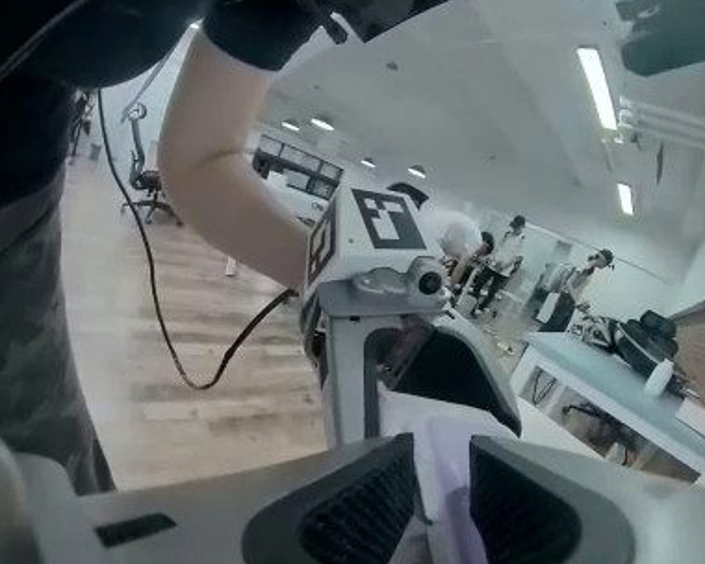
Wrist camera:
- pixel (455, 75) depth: 324.4cm
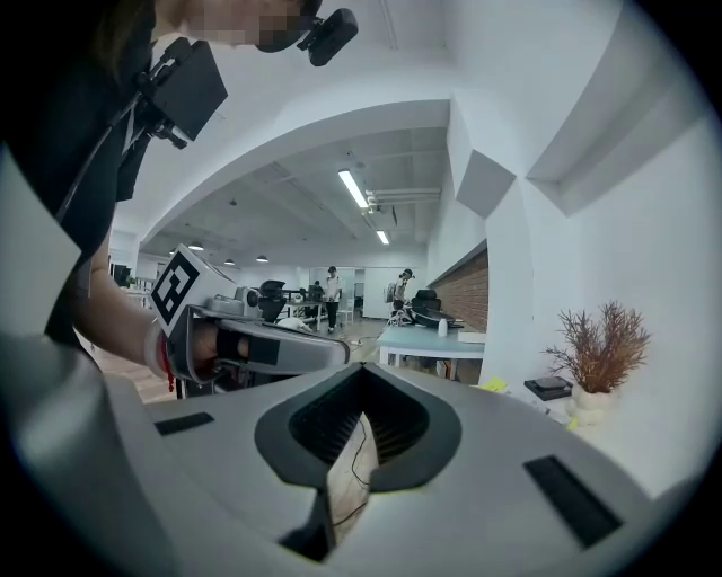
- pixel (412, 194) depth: 278.8cm
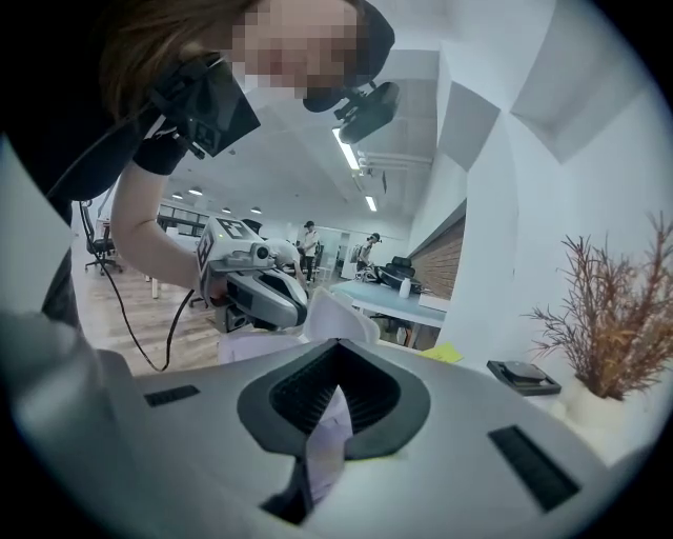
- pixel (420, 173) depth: 287.6cm
